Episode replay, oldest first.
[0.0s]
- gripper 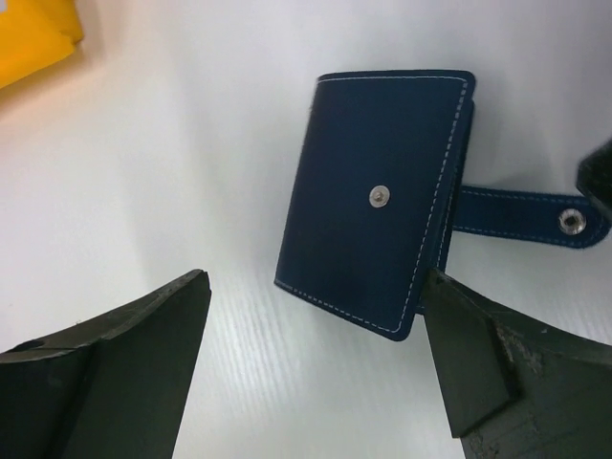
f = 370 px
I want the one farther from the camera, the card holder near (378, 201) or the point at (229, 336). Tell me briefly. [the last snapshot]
The point at (229, 336), I'd say.

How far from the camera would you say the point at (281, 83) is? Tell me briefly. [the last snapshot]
The point at (281, 83) sits about 7.7 in away.

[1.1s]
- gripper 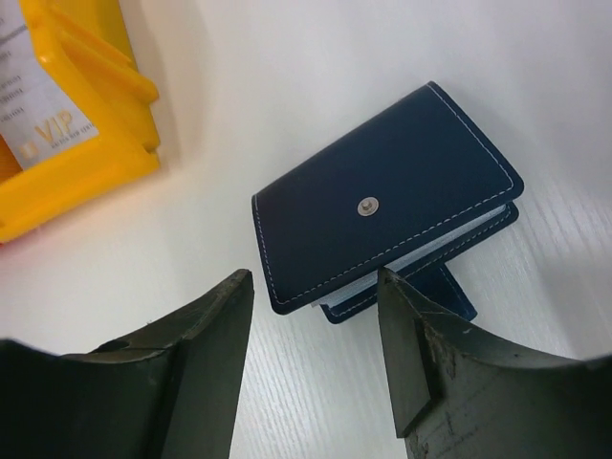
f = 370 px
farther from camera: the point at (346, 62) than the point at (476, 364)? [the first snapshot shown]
Yep.

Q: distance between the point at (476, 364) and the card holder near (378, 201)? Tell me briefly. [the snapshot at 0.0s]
Just about 2.9 in.

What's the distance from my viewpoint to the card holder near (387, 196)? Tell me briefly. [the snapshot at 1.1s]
Roughly 5.9 in.

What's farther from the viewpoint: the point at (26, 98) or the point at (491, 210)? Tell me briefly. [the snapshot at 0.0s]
Probably the point at (26, 98).

